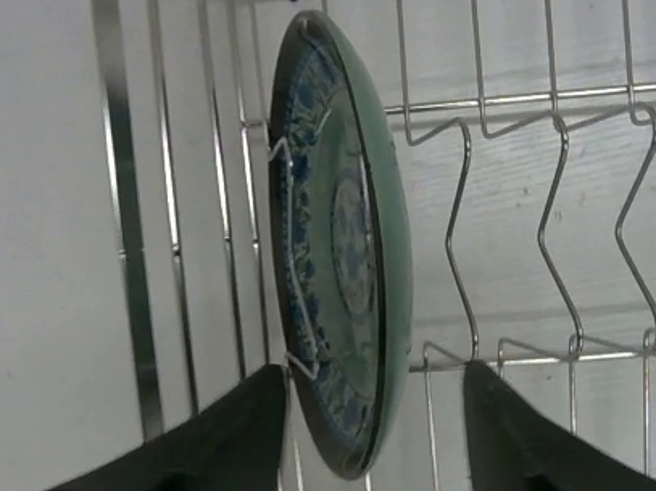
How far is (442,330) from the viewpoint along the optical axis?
0.287 m

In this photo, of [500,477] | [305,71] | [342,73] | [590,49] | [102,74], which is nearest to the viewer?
[500,477]

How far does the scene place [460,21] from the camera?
28.1 centimetres

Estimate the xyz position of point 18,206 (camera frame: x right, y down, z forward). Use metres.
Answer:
(-0.145, -0.018, 0.317)

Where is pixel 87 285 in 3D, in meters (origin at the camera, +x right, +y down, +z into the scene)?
(-0.113, 0.020, 0.314)

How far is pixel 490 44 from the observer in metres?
0.279

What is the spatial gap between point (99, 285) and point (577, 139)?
0.757 ft

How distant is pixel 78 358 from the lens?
0.316 meters

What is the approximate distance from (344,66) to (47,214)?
0.682 ft

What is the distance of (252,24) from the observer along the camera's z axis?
29.4 cm

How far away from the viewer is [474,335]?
0.284 metres

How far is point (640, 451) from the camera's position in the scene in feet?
0.903

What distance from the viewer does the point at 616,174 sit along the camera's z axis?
273mm

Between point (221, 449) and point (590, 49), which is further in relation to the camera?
point (590, 49)

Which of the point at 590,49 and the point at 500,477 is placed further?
the point at 590,49

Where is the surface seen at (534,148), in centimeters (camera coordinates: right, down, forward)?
(9.2, -4.3, 27.8)

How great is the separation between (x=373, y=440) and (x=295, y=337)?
9.8 centimetres

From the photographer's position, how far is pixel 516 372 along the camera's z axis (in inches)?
11.15

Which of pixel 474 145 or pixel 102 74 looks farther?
pixel 102 74

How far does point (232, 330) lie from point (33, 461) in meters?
0.122

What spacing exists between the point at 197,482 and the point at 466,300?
8.54 inches

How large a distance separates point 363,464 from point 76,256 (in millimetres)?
193

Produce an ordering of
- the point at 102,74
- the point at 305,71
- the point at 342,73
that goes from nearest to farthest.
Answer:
1. the point at 342,73
2. the point at 305,71
3. the point at 102,74
